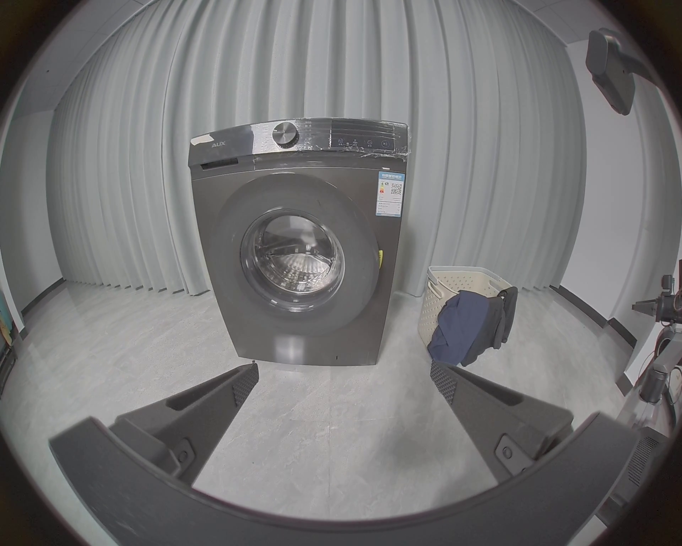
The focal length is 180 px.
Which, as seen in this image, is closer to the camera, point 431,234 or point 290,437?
point 290,437

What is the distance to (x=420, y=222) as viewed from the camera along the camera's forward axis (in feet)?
3.368

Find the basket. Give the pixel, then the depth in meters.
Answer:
(454,280), 0.854 meters

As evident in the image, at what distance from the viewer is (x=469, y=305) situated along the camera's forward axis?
0.587 metres

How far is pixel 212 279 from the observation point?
1.761ft

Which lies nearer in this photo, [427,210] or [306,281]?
[306,281]

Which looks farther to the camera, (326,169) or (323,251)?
(323,251)

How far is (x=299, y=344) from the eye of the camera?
2.131ft

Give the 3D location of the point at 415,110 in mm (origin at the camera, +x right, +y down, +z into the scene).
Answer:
(404, -877, 753)

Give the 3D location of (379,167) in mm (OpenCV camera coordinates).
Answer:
(94, -254, 403)

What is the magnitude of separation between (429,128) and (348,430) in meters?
1.414

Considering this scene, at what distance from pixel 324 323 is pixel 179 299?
1.238 metres

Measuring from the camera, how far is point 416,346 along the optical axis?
2.698 feet

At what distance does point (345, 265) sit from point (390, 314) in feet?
2.257

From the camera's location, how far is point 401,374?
0.684m

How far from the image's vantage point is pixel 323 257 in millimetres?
537

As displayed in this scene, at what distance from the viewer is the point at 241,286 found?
518mm

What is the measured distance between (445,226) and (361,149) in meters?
0.896
